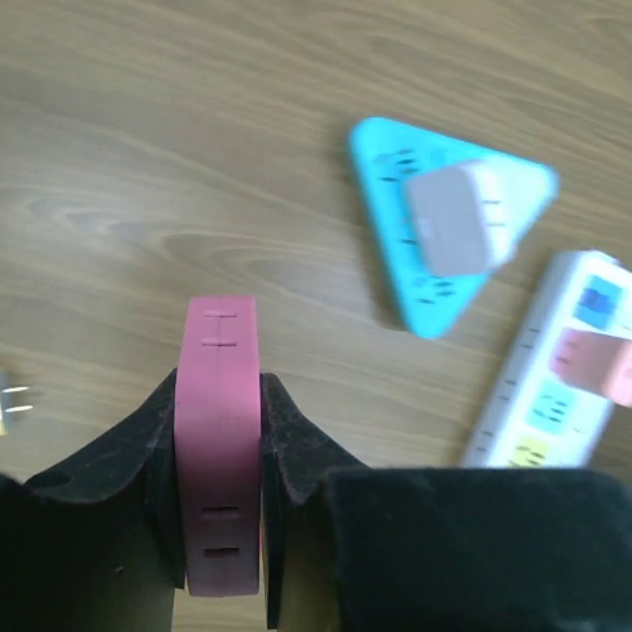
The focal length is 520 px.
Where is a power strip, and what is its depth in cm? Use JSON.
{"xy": [540, 421], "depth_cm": 37.2}
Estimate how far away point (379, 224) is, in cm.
33.3
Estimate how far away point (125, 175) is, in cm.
33.0
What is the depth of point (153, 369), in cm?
34.9
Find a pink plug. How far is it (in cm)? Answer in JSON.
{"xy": [614, 368], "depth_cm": 33.0}
